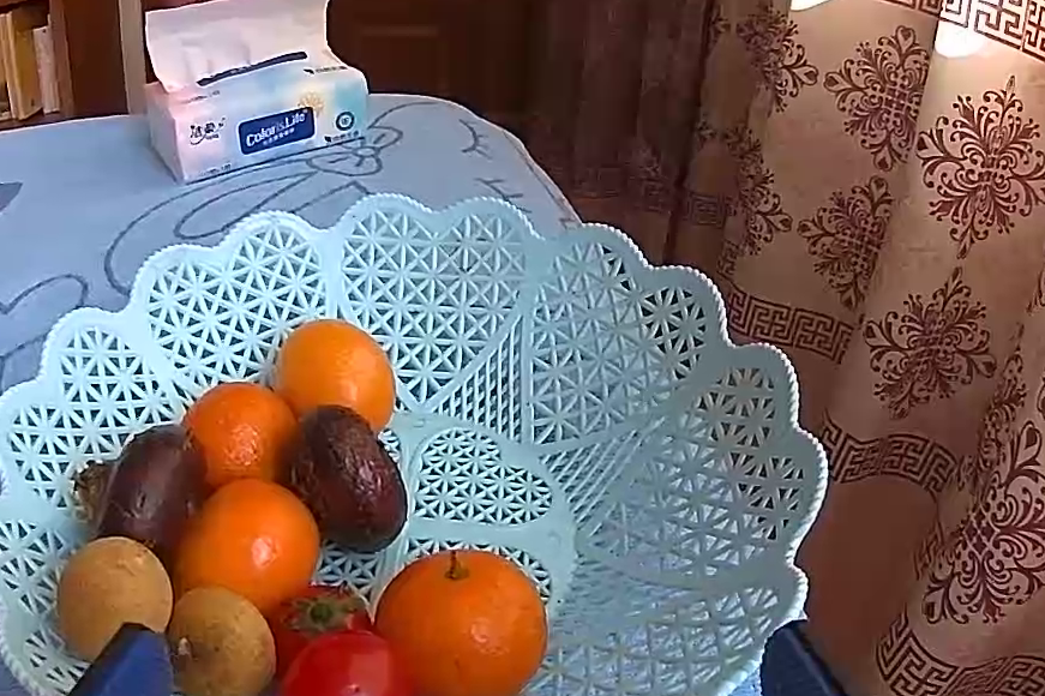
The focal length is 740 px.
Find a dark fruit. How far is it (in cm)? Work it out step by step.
Location: (343, 468)
Edges: (305, 416), (387, 544)
Span in the image = √((387 - 305)² + (544 - 416)²) = 152 px
True span ≈ 4.0 cm
Depth = focal length × true span / span in the image = 740 × 4.0 / 152 = 19.5 cm
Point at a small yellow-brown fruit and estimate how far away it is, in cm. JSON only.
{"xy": [116, 582], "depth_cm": 13.7}
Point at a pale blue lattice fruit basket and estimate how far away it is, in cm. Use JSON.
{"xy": [583, 425], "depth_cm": 23.8}
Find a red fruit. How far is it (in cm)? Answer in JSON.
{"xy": [343, 690], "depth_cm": 13.7}
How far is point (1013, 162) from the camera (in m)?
0.413
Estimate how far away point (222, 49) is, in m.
0.402
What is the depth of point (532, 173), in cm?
44.7
